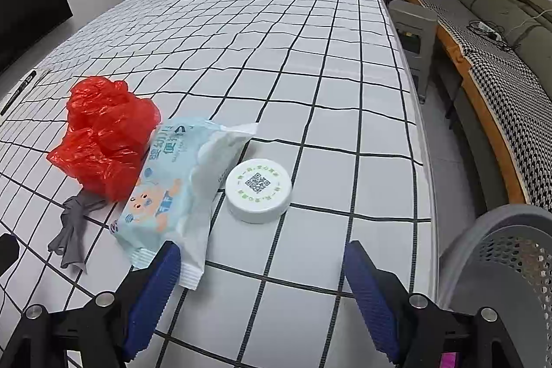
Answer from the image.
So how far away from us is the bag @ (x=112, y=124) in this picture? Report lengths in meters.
0.139 m or so.
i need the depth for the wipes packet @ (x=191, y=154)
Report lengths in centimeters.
Around 14.6 cm.
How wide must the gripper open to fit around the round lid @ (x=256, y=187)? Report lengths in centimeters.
Looks like 3.7 cm.
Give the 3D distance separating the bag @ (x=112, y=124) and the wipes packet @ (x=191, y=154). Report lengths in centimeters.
5.4 cm
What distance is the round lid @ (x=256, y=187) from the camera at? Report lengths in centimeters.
I'd say 15.2 cm.
